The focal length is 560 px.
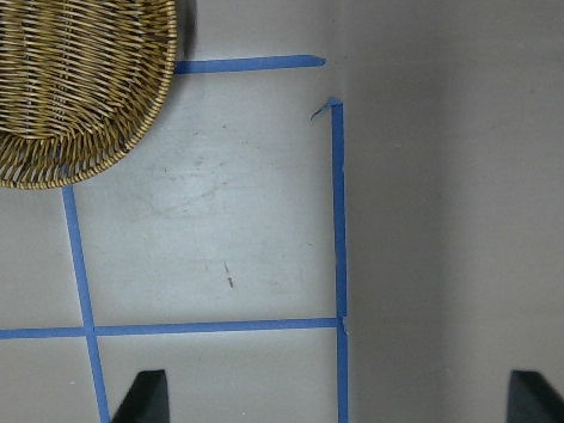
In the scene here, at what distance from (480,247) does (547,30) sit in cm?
19.2

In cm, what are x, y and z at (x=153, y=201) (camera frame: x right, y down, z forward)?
(-11.5, -0.9, 50.0)

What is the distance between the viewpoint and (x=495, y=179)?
48.4cm

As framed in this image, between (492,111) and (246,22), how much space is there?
0.218m

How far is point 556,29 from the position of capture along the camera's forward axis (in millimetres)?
445

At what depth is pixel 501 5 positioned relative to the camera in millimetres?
440

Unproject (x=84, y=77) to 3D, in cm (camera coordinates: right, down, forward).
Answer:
(-16.3, -11.1, 46.1)

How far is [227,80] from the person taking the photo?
1.526 ft

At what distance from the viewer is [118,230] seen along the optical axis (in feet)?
1.670

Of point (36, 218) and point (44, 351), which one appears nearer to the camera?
point (36, 218)

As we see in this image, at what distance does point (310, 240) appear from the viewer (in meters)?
0.507

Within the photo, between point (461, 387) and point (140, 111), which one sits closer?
point (140, 111)

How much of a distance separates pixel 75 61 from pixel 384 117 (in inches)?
10.21

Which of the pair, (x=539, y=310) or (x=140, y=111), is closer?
(x=140, y=111)

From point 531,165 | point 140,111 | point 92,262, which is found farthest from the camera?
point 92,262

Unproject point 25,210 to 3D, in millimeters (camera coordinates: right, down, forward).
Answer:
(-231, -1, 506)

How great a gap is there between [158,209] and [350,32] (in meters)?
0.226

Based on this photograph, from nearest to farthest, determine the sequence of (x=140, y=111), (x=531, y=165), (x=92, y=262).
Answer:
(x=140, y=111), (x=531, y=165), (x=92, y=262)

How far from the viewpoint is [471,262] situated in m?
0.509

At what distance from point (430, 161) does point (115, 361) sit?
35.6cm

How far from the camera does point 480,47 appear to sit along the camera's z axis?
451mm

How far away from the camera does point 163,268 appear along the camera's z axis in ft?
1.704

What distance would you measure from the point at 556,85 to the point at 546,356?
258 millimetres
